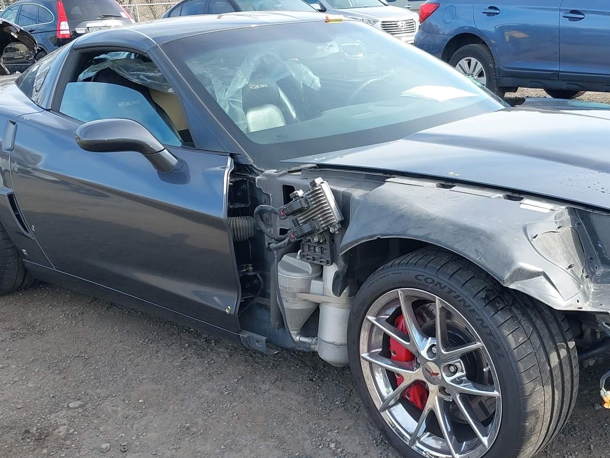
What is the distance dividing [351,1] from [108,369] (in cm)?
1220

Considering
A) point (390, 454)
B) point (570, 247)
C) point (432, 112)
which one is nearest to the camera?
point (570, 247)

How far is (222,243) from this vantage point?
313 centimetres

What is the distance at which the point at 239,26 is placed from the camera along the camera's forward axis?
3.82 metres

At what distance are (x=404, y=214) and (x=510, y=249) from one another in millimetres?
417

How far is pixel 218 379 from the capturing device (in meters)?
3.59

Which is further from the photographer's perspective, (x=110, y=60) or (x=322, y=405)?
(x=110, y=60)

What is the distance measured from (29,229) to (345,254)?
2106 millimetres

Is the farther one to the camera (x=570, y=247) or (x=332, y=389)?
(x=332, y=389)

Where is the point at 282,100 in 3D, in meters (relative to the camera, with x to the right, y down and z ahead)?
(-0.09, -0.55, 3.44)

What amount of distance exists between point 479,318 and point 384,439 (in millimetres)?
800

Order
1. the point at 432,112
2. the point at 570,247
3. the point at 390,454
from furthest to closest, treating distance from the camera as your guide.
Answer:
the point at 432,112 > the point at 390,454 > the point at 570,247

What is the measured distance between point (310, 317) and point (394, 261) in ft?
1.84

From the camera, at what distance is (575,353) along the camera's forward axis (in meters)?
2.44

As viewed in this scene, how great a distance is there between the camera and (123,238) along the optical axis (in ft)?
11.9

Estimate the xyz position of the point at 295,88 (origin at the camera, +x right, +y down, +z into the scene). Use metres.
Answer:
(-0.04, -0.62, 3.53)

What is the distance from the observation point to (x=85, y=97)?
3986 mm

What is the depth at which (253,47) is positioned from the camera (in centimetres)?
365

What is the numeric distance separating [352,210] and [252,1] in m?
10.6

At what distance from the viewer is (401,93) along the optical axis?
3693 mm

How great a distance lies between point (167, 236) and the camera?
3358 millimetres

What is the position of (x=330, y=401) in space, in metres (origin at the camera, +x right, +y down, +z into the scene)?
(0.11, 0.73, 3.27)
